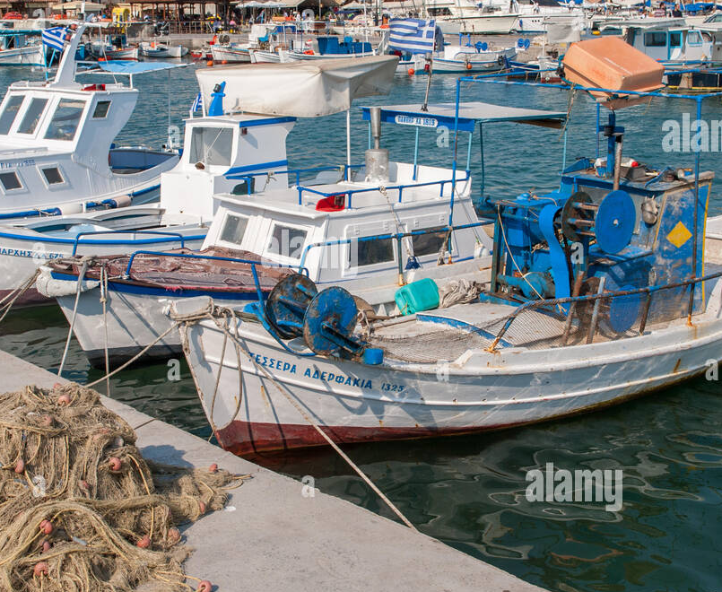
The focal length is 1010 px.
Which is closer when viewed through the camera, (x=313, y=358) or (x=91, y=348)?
(x=313, y=358)

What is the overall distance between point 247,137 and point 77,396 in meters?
9.19

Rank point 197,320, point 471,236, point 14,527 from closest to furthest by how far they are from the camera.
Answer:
point 14,527
point 197,320
point 471,236

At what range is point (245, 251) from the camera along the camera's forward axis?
13477 mm

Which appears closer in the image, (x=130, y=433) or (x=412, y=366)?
(x=130, y=433)

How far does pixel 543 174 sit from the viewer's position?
2775 cm

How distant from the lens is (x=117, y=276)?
12.6 meters

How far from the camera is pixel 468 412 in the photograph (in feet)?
35.9

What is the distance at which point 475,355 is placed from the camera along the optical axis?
10567 millimetres

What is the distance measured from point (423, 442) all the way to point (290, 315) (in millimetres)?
2528

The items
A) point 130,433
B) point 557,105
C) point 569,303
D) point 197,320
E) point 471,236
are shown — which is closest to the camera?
point 130,433

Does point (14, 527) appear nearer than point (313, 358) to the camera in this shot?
Yes

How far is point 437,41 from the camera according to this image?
2366 cm

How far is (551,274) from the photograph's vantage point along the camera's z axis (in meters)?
12.2

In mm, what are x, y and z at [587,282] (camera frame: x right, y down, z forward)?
(2646, -153, 11957)

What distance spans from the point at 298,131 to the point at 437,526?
30.7 metres

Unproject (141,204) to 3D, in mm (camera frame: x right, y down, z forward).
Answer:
(-4208, -1744, 19075)

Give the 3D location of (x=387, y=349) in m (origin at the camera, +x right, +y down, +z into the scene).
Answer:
(0.27, 0.57, 10.74)

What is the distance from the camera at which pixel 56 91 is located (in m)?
18.7

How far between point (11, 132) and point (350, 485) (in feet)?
39.0

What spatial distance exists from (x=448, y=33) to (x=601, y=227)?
6427 centimetres

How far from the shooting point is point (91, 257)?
520 inches

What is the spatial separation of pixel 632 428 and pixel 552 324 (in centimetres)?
154
